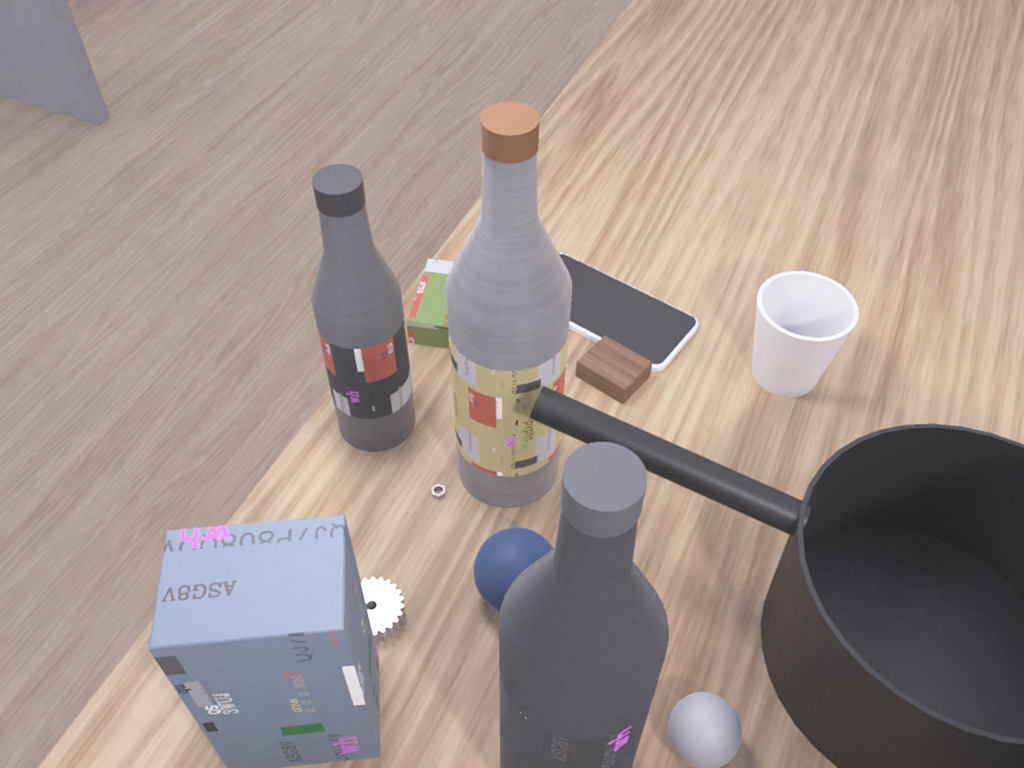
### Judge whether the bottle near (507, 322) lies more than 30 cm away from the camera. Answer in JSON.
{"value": true}

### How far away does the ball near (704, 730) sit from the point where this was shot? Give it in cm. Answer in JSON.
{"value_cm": 52.9}

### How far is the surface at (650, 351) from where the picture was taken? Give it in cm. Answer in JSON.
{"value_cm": 76.6}

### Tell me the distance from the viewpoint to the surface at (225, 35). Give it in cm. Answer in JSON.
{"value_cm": 289.8}

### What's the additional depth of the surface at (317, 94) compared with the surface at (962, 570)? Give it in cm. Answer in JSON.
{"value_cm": 204.6}

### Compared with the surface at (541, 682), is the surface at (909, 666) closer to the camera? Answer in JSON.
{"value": false}

